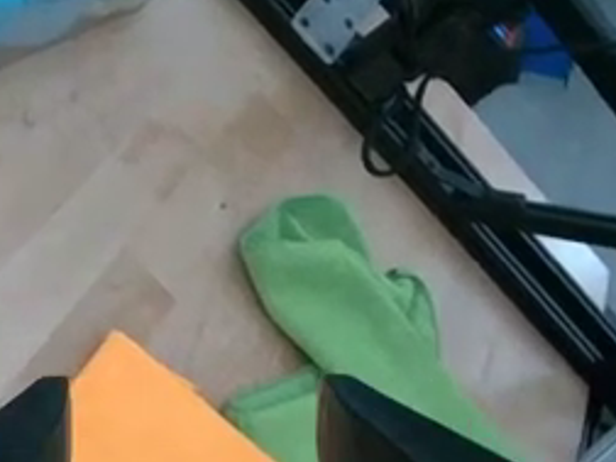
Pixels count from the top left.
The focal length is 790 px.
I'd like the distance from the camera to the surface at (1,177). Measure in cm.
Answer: 44.2 centimetres
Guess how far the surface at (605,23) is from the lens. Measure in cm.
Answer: 106.2 centimetres
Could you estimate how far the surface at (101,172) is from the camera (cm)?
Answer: 49.8 centimetres
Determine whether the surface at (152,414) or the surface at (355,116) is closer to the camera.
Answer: the surface at (152,414)
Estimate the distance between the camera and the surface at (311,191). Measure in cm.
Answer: 64.0 centimetres
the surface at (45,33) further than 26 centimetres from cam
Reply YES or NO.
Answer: YES
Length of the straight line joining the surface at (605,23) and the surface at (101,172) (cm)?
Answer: 76.6 centimetres
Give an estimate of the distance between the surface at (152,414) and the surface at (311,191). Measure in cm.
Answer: 26.2 centimetres
